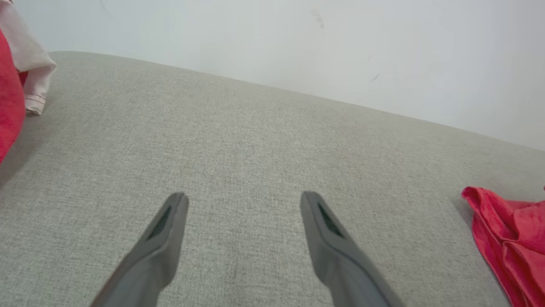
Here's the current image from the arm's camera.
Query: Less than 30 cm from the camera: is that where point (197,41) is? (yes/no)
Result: No
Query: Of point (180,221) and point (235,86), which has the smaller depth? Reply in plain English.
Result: Comparing how far point (180,221) and point (235,86) are from the camera, the nearer is point (180,221).
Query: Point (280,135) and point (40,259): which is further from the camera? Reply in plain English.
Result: Between point (280,135) and point (40,259), the one lying at greater depth is point (280,135).
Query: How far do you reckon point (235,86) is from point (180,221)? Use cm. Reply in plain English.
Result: Point (235,86) and point (180,221) sit about 32.6 cm from each other.
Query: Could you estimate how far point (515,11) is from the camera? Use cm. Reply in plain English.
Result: As far as I can tell, point (515,11) is 61.1 cm from the camera.
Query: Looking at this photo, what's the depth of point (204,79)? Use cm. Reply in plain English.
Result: The picture puts point (204,79) at a depth of 38.8 cm.
